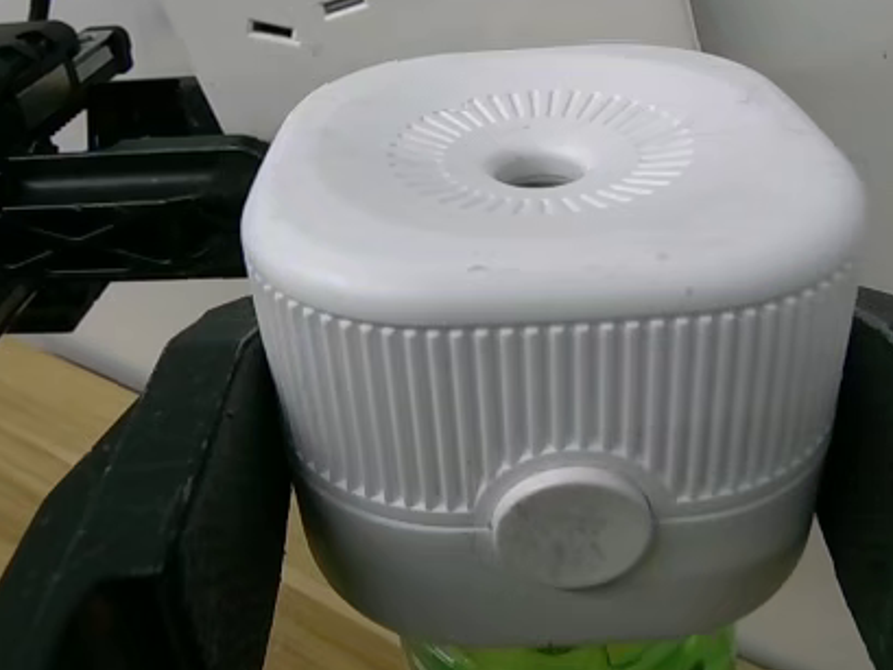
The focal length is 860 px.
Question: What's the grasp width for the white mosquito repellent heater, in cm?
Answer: 5.0

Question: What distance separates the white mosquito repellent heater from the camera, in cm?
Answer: 6.5

